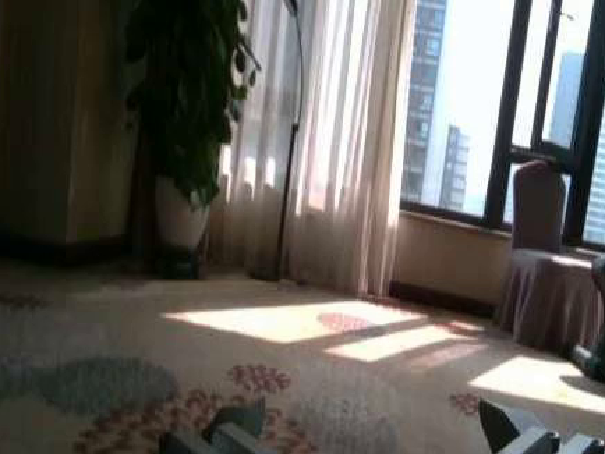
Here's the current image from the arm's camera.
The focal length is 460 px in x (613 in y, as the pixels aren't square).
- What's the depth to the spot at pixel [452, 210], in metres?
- 3.279 m, roughly.
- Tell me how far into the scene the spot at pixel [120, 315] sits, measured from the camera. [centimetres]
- About 192.7 cm from the camera.
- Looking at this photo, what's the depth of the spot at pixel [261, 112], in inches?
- 125.2 in or so.
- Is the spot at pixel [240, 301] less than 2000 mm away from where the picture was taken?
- No.
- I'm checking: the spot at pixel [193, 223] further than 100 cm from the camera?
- Yes.
